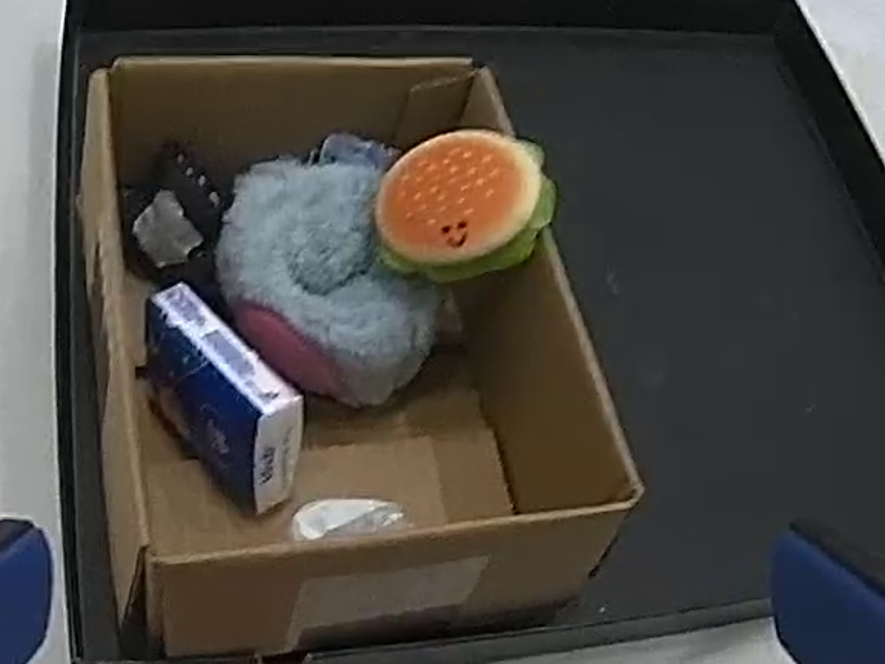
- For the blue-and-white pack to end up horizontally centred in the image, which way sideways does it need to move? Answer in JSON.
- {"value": "right"}
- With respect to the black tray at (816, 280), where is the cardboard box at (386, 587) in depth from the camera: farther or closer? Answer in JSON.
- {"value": "closer"}
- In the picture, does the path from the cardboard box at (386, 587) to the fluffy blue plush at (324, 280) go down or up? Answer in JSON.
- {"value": "up"}
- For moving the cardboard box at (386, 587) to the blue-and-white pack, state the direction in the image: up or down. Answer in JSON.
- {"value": "up"}
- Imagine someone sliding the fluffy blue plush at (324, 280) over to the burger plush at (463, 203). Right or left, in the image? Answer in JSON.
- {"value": "right"}
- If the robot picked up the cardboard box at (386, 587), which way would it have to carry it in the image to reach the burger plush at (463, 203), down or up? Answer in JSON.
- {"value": "up"}
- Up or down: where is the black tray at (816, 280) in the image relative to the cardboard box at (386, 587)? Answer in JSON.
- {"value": "up"}
